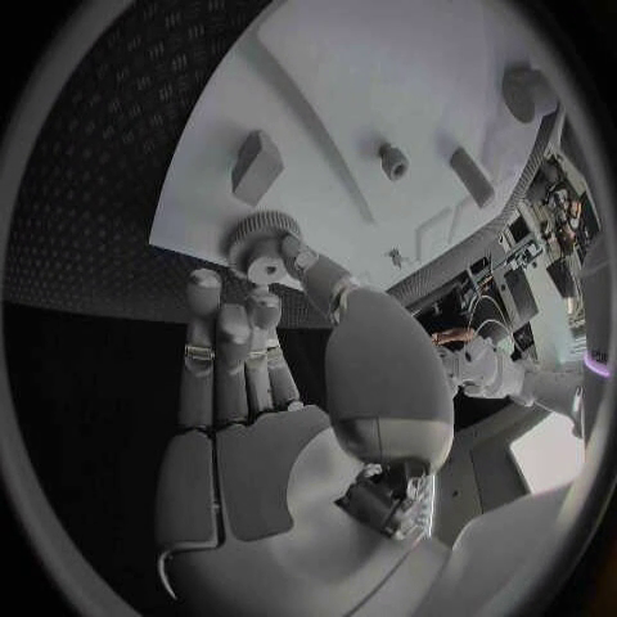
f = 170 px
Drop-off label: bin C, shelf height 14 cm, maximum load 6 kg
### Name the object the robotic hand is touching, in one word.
Gear

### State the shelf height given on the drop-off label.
14 cm

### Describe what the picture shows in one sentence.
A fisheye view shows a grey robotic hand with its thumb against a toothed gear, next to a white surface holding several grey parts, with another robotic hand and equipment in the background.

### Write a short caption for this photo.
A robotic hand grips a grey gear beside a white surface with scattered parts.

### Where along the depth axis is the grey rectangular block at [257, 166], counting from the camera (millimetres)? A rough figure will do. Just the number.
57

